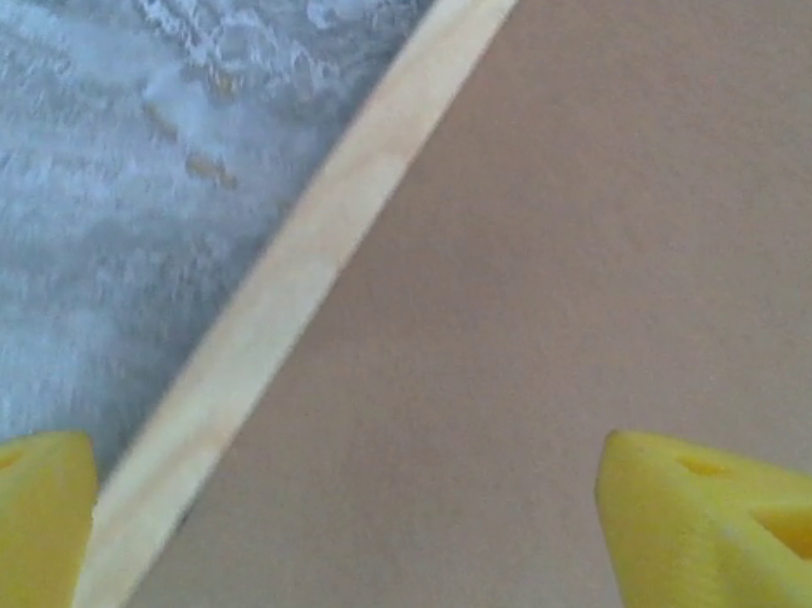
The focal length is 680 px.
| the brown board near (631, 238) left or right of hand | Right. |
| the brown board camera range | 0.171 m. |
